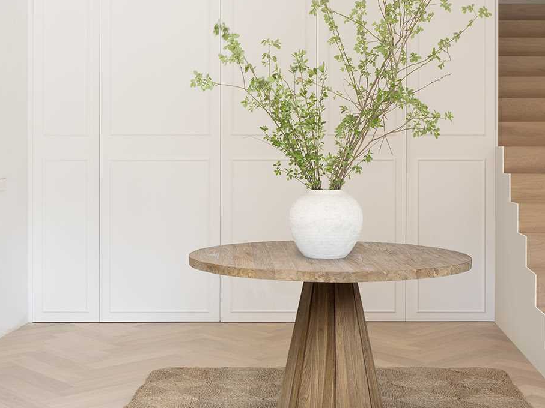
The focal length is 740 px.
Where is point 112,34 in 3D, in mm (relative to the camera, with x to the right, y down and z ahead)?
(-1058, -1139, 5084)

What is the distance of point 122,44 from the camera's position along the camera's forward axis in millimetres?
5079

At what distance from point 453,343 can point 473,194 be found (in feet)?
3.51

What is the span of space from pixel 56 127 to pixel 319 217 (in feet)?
9.93

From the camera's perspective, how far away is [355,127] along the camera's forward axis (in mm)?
2697

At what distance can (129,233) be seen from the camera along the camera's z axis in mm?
5147

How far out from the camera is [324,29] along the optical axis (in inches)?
195

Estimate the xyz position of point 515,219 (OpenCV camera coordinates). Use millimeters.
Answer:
(1451, 95, 4311)

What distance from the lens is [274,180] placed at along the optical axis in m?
5.04

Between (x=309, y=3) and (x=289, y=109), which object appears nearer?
(x=289, y=109)

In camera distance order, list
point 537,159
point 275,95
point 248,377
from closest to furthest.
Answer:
1. point 275,95
2. point 248,377
3. point 537,159

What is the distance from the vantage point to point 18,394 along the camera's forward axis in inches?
144

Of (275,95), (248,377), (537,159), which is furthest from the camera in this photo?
(537,159)

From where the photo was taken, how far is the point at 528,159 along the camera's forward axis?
471 centimetres

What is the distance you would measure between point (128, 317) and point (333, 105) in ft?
6.46

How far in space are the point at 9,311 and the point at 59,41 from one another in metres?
1.77

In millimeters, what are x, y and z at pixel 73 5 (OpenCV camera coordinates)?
(-1321, -1331, 5102)

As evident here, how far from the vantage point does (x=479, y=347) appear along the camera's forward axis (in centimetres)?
429

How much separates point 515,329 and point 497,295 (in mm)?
557

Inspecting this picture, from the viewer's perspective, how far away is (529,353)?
13.0 feet

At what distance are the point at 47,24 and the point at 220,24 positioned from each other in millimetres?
2849

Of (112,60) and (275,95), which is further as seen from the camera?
(112,60)

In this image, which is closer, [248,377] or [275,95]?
[275,95]
